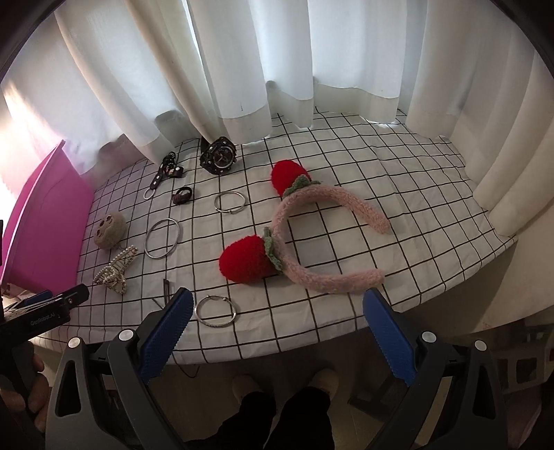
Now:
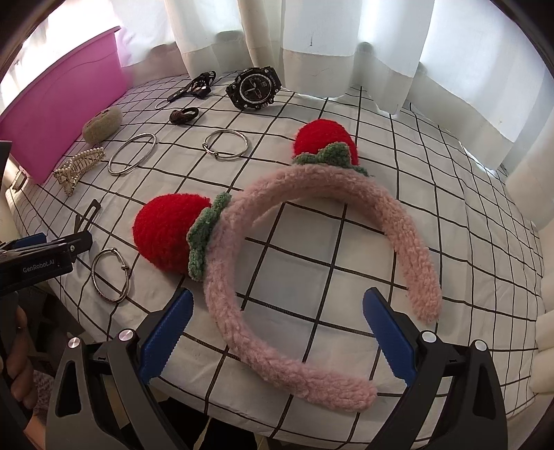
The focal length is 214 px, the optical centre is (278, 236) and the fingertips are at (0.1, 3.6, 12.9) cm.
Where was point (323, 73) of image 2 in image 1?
[256, 124]
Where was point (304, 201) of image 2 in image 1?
[296, 211]
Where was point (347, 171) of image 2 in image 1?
[310, 187]
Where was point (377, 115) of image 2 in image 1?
[300, 133]
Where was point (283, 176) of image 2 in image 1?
[285, 205]
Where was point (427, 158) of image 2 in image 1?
[344, 146]
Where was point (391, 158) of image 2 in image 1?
[323, 161]
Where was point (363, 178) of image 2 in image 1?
[319, 186]
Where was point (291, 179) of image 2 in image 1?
[289, 205]
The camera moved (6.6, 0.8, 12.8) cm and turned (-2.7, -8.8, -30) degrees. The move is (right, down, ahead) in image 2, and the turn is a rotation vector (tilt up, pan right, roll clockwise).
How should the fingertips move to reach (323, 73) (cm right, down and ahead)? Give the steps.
Match in image 1: (256, 124)
Lens distortion: too large to triangulate
Depth by eye ≈ 21.1 cm
Right of the camera ≈ 5.8 cm
Down from the camera ≈ -20.9 cm
Offset = (right, down, depth) - fingertips = (5.8, -20.9, 21.1) - (0.1, 3.6, 12.9) = (5.7, -24.5, 8.2) cm
If I closed now, would that point be between the fingertips? no
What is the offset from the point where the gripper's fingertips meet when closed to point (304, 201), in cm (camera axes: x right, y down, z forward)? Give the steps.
Match in image 1: (296, 211)
Lens distortion: small
Without the rotation = (296, 211) rotated by (2.7, 8.8, 30) degrees = (342, 222)
Shift in x = 342 - 304 = 38 px
Pixels from centre = 342 - 278 = 64 px
Depth = (focal length × move right - pixels from centre × move ahead) / shift = (214 × 6.6 - 64 × 12.8) / 38 = (1412.4 - 819.2) / 38 = 593.2 / 38 = 15.6 cm
Right of the camera = (x - centre x) × depth / focal length = (304 - 278) × 15.6 / 214 = 1.9 cm
Down from the camera = (y - centre y) × depth / focal length = (201 - 236) × 15.6 / 214 = -2.6 cm
Offset = (right, down, depth) - fingertips = (1.9, -2.6, 15.6) - (0.1, 3.6, 12.9) = (1.8, -6.2, 2.7) cm
If I closed now, would that point be between the fingertips? no
